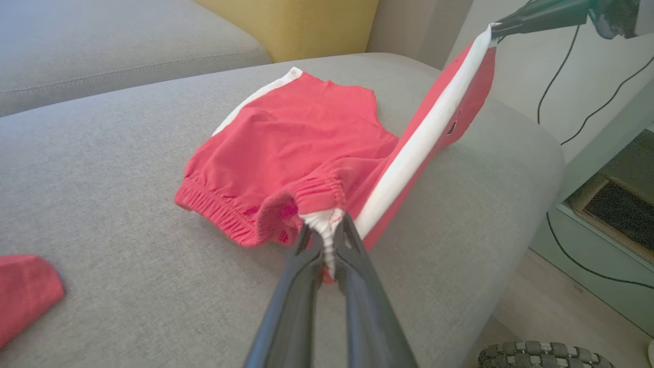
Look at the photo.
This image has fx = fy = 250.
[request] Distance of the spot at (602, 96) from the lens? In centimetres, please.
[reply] Around 61.9 centimetres.
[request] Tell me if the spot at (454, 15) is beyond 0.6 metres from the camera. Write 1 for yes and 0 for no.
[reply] 1
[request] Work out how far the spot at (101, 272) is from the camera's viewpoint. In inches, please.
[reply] 6.4 inches or so.
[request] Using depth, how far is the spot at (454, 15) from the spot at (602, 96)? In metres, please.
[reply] Best guess: 0.459 metres.
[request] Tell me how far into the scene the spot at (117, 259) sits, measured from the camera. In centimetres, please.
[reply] That's 16.8 centimetres.
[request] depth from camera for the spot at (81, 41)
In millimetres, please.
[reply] Approximately 437 millimetres.
